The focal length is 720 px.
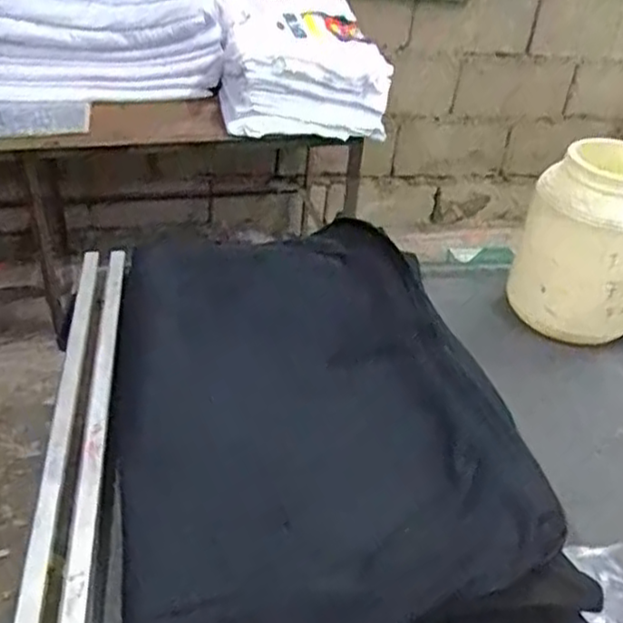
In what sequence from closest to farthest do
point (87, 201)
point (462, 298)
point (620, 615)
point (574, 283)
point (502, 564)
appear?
1. point (502, 564)
2. point (620, 615)
3. point (574, 283)
4. point (462, 298)
5. point (87, 201)

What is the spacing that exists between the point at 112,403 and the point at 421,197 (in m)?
1.962

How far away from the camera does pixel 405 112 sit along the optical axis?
233.2cm

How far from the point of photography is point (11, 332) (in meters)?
2.008

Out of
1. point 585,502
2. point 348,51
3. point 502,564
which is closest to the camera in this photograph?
point 502,564

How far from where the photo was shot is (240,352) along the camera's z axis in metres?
0.773

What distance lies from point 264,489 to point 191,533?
7.2 cm

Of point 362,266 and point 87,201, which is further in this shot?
point 87,201

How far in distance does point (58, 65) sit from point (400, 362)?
1378mm

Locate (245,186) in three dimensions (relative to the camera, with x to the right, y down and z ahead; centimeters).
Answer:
(-21.6, -40.8, 234.3)

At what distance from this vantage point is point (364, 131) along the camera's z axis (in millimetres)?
1761

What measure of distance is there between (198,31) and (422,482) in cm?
147.1

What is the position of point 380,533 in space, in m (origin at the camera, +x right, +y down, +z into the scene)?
(0.055, 0.178, 0.573)

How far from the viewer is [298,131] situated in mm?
1716

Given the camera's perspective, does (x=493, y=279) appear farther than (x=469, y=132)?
No

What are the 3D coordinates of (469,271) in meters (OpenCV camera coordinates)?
(0.226, -0.057, 1.037)

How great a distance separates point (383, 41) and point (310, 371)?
1718mm

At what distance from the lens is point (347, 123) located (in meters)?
1.725

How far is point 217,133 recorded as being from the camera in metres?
1.770

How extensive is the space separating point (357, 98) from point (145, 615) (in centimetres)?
139.4

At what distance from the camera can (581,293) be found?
0.840 m

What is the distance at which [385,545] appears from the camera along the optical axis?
0.562 meters

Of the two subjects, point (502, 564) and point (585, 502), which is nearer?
point (502, 564)
